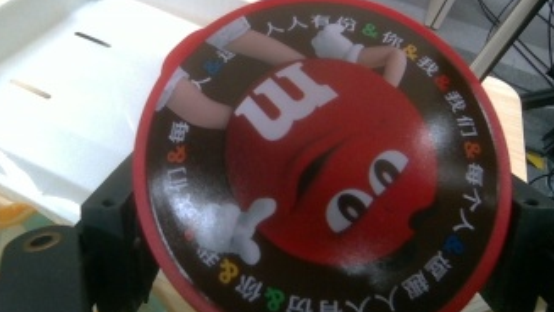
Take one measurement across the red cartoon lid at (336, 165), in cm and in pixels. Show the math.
Real span: about 7.0 cm
Edges: (134, 165), (507, 165)
Span in pixels = 507 - 134 = 373 px
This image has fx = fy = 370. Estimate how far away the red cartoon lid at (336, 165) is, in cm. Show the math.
Distance from the camera = focal length * real span / span in pixels = 370 * 7.0 / 373 = 6.9 cm
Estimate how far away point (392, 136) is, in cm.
7.3
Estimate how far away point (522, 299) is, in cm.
7.4
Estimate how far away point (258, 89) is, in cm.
7.5
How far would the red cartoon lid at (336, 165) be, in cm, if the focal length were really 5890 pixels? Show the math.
Distance from the camera = focal length * real span / span in pixels = 5890 * 7.0 / 373 = 110.5 cm
